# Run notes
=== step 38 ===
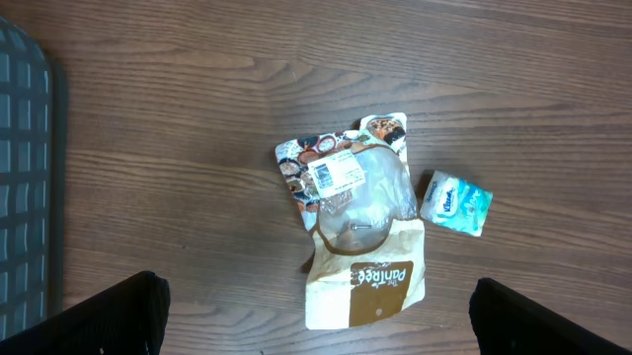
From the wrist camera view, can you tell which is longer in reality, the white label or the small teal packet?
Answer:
small teal packet
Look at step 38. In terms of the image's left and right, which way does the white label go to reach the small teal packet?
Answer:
right
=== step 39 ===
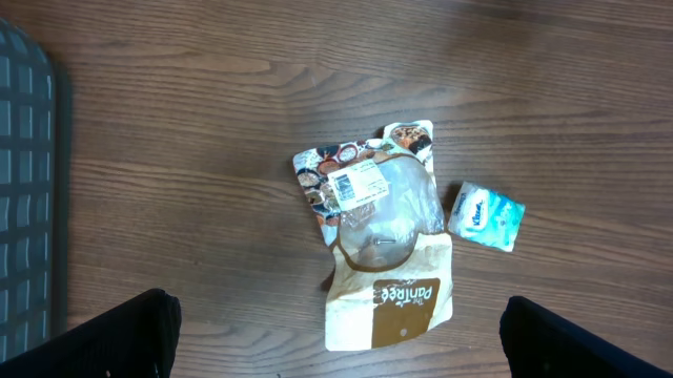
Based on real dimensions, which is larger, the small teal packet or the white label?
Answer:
small teal packet
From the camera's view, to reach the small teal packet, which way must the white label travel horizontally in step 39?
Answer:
right
